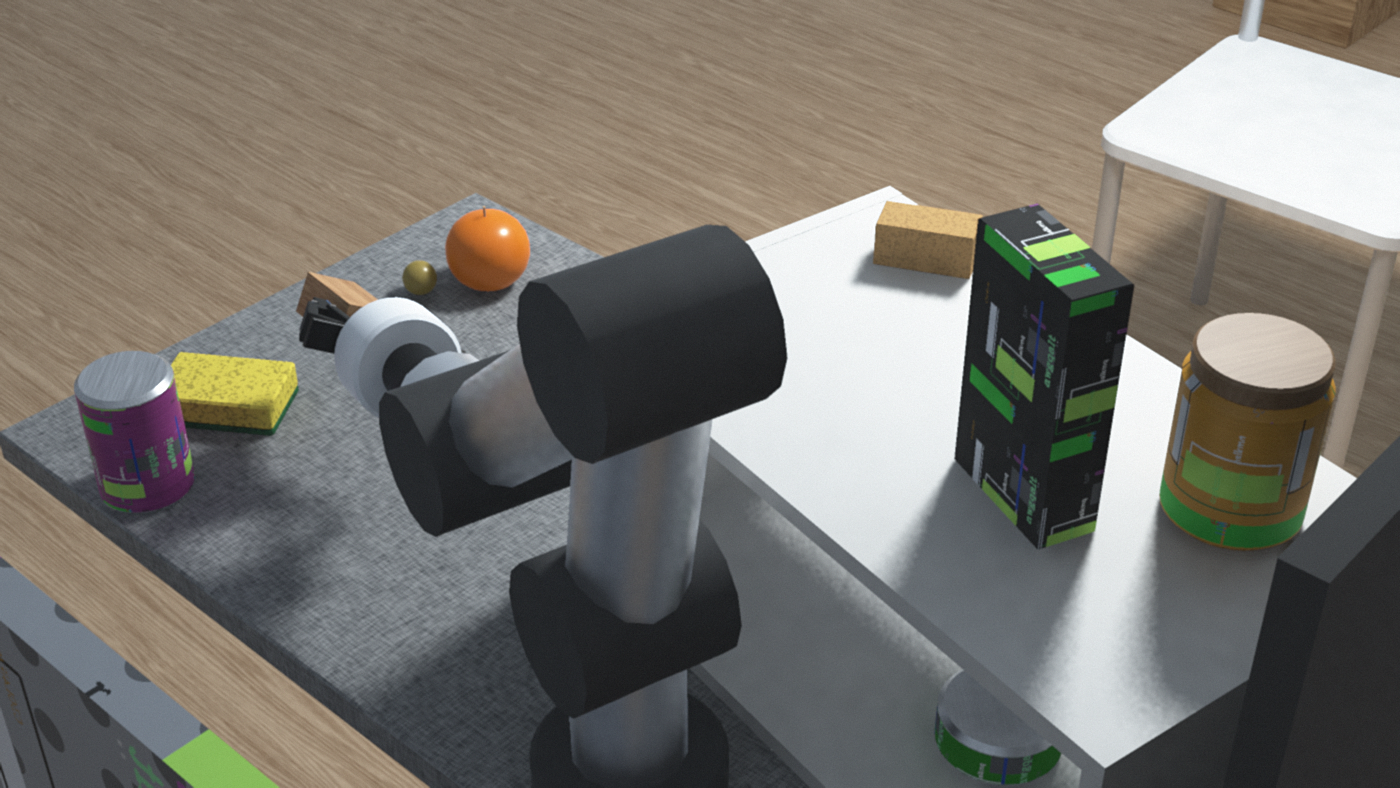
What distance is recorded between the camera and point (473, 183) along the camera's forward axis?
130.71 inches

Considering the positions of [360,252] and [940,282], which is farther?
[360,252]

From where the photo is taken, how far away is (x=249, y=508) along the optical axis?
4.822 ft

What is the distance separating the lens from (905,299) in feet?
4.276

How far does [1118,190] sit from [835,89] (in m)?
1.156

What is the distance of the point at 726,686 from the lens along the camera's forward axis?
129.0 cm

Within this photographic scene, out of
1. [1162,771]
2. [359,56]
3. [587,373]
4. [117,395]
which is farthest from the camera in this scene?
[359,56]

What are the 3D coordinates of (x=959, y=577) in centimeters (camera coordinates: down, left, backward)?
(10.5, -14.9, -107.0)

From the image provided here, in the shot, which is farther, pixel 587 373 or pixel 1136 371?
pixel 1136 371

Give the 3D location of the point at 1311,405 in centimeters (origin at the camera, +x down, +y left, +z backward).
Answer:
(0.6, -33.7, -103.2)

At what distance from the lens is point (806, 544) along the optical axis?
1411mm

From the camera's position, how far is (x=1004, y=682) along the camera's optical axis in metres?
1.002

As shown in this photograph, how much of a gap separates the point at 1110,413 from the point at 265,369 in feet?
2.600

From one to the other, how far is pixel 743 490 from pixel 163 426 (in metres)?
0.448

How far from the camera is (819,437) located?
1.176m

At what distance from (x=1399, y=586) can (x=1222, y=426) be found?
0.311 metres

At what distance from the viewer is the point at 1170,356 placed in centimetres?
288.3
